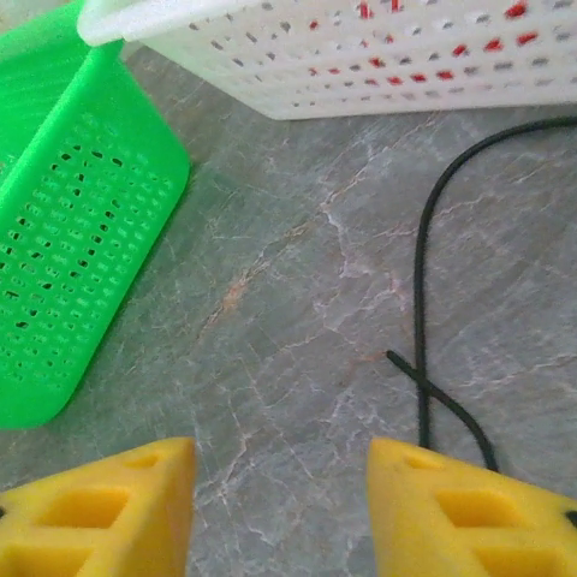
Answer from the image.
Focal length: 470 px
Going by the picture, should the green basket at (40, 173) be shifted right or left to make it more off-centre?
left
Does the left half of the photo contain more or less of the green basket at (40, 173) than the right half?
more
